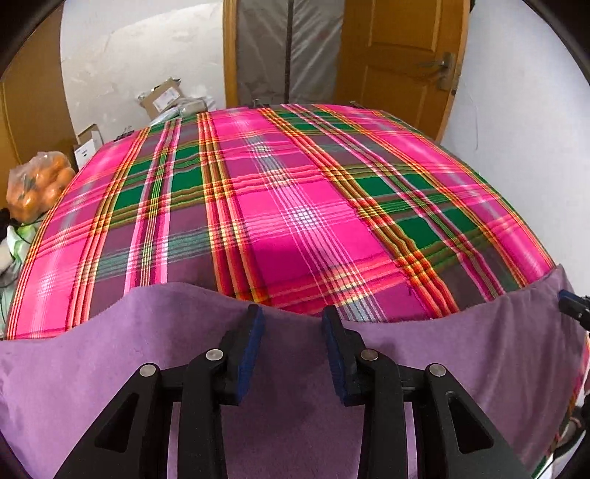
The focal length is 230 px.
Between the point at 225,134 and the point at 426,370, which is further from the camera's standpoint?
the point at 225,134

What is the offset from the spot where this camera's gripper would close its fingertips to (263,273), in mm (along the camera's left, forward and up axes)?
(20, 20, 21)

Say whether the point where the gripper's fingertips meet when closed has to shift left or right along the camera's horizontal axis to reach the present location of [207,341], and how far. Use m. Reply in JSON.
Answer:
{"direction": "left", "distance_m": 0.047}

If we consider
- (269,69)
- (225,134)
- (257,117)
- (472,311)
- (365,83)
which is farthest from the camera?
(269,69)

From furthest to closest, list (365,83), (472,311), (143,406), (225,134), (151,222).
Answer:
(365,83), (225,134), (151,222), (472,311), (143,406)

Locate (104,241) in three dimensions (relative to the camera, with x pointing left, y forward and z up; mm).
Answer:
(180, 161, 12)

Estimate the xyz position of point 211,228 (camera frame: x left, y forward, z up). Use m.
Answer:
(0.066, 0.176, 0.020)

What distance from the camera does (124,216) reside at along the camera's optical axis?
0.601 ft

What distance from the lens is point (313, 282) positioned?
0.15m

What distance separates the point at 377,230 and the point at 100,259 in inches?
9.75

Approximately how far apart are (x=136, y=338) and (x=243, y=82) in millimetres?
1607

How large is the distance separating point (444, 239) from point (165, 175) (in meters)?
0.31

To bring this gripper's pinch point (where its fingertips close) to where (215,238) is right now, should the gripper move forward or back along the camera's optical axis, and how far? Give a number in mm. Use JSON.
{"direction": "forward", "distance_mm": 38}

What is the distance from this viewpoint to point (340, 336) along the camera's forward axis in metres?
0.09

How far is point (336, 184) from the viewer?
0.752ft

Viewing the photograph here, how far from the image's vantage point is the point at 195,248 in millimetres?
162

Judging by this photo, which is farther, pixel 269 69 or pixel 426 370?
pixel 269 69

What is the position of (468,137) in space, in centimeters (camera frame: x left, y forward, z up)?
(-77.7, 68.8, 51.7)

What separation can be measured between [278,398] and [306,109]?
52.7 centimetres

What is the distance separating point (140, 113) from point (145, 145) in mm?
988

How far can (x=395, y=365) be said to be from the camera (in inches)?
2.75

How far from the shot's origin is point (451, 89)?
0.55 meters

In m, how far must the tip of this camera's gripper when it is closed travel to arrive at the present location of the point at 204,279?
0.06

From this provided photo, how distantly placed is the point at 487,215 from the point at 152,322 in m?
0.39

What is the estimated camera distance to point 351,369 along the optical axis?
2.88 inches

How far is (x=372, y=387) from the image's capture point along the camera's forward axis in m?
0.06
